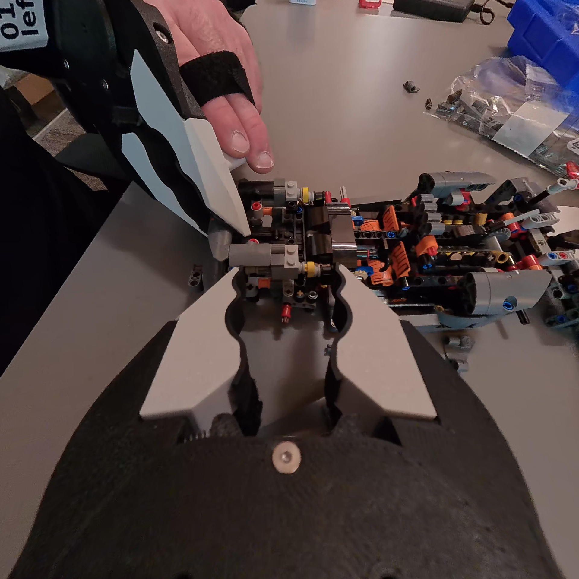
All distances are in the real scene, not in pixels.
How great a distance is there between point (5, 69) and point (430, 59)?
209.8cm

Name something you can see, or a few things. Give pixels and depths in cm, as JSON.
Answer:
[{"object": "grey counter", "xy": [344, 94], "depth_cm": 31.6}, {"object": "brick model", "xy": [391, 238], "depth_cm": 16.6}]

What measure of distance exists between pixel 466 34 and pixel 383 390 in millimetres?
626

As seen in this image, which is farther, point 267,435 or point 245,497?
point 267,435

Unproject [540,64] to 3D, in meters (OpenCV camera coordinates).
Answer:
(0.315, -0.282, 0.306)

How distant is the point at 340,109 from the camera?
301mm

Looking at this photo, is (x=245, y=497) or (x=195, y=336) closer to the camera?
(x=245, y=497)

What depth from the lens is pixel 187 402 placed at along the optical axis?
2.50 inches

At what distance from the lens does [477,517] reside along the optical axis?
0.042 m

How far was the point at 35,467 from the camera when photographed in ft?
0.446

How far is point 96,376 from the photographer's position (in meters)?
0.158

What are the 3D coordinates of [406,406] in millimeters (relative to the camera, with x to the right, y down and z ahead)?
(30, 30, 63)

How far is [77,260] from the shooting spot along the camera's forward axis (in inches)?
9.28

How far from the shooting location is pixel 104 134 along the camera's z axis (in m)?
0.166

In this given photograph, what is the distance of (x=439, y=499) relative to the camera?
0.044 m

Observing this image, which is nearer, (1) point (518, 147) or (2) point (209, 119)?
(2) point (209, 119)

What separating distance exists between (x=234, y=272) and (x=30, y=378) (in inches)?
6.22

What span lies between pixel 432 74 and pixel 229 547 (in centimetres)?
50.5
